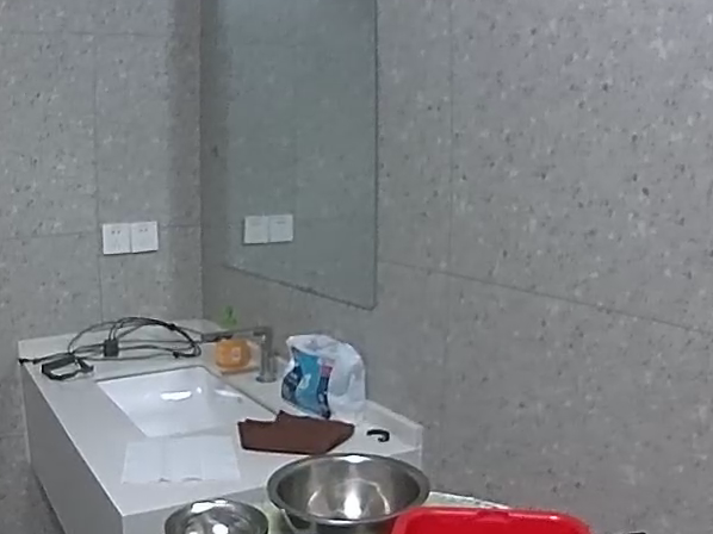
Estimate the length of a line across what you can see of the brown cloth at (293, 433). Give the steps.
True size ≈ 20.4 cm
Edge pixels: (238, 430), (347, 437)
Size in pixels = √((347 − 238)² + (437 − 430)²) = 109 px
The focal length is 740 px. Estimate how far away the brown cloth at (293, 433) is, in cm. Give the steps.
Depth = focal length × true size / size in pixels = 740 × 20.4 / 109 = 138.5 cm
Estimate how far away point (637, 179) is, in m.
0.93
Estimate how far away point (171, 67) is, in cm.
211.0
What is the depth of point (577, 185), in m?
1.02
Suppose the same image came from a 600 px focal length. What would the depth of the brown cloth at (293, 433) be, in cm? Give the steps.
Depth = focal length × true size / size in pixels = 600 × 20.4 / 109 = 112.3 cm
